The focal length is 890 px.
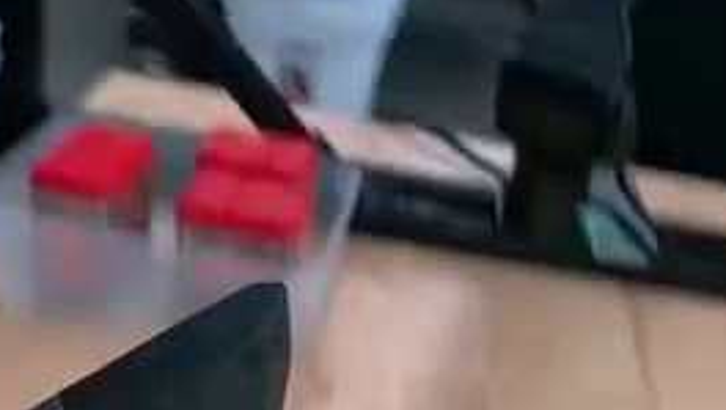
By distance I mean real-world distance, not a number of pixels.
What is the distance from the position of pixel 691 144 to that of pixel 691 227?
0.836 meters

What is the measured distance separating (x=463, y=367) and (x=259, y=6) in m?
1.736

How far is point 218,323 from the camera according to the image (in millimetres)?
96

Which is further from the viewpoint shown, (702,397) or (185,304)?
(702,397)

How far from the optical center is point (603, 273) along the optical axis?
0.606m

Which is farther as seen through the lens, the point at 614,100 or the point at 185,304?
the point at 614,100

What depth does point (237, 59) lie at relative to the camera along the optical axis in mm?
568

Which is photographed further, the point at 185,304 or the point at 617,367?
the point at 617,367

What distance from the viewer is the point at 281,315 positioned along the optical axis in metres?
0.104

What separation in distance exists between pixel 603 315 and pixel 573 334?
0.117ft

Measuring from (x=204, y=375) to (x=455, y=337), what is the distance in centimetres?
45.8

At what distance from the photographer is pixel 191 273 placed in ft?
1.533

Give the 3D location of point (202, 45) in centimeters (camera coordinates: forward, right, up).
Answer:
(55.9, -9.7, 9.8)

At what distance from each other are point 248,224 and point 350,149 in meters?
0.260

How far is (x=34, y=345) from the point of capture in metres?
0.477

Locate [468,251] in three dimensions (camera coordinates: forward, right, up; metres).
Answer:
(0.610, 0.074, -0.032)

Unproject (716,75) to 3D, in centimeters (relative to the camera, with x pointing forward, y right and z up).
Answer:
(136.6, 56.7, 20.6)

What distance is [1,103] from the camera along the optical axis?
57.7 centimetres

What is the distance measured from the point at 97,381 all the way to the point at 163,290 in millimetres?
402

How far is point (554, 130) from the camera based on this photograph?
54.9 cm

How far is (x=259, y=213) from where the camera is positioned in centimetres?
46.1
